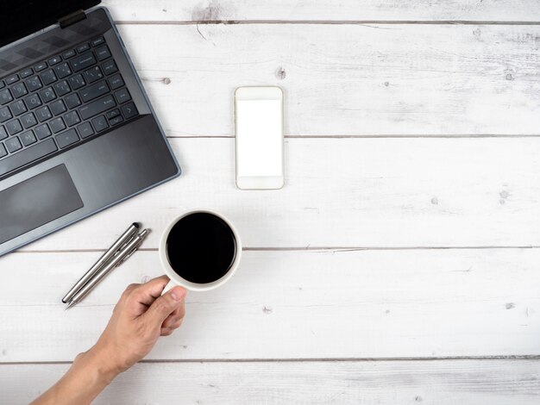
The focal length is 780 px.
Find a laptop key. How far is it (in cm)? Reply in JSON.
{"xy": [97, 107], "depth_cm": 92.1}
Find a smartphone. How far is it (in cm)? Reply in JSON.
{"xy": [259, 138], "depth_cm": 94.4}
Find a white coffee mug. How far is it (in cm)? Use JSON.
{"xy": [188, 283], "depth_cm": 83.4}
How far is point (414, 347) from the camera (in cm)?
96.3
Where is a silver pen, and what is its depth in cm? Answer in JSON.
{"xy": [109, 267], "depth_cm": 93.5}
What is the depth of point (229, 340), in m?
0.953
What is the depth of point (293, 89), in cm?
95.3
